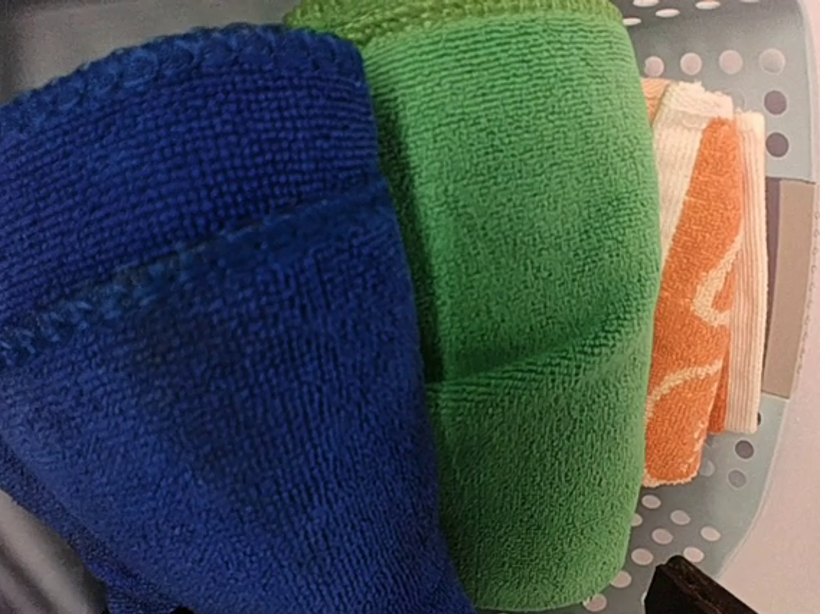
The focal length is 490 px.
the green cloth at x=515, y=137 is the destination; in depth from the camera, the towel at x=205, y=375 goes farther
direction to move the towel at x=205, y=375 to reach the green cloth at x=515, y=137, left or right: right
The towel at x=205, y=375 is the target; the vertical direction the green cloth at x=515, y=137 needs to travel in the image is down.
